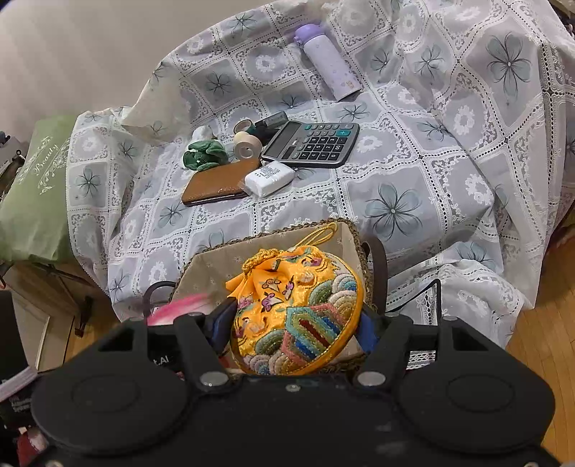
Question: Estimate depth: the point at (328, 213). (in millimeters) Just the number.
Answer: 338

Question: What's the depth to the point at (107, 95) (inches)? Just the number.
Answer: 21.8

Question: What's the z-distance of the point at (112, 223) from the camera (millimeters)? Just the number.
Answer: 503

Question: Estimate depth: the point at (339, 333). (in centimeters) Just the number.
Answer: 10.7

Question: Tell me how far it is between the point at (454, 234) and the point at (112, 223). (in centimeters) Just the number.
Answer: 64.2

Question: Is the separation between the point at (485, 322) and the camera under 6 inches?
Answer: No.

